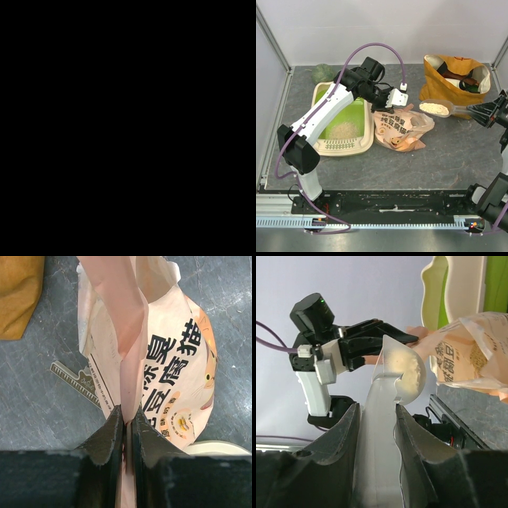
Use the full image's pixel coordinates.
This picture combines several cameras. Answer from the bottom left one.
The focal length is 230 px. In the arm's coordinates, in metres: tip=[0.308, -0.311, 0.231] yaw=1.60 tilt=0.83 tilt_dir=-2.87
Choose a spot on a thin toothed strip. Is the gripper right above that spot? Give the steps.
Thin toothed strip: pixel (75, 382)
Spot straight below the gripper: (164, 383)
Gap right in the image ≈ -0.149 m
Gap up in the image ≈ 0.000 m
Image right, in the arm's axes = (cos(yaw), sin(yaw)) = (cos(1.60), sin(1.60)) = (-0.029, 1.000)
Image up, in the arm's axes = (-sin(yaw), cos(yaw)) = (-1.000, -0.029)
Move = gap right * image right + gap up * image up = -0.149 * (-0.029, 1.000) + 0.000 * (-1.000, -0.029) = (0.004, -0.149) m
Goal = tip + move = (0.308, -0.311) + (0.004, -0.149) = (0.312, -0.460) m
Distance to move = sqrt(0.004^2 + (-0.149)^2) = 0.149 m
Lined up (within 0.02 m)? 0.149 >= 0.02, so no
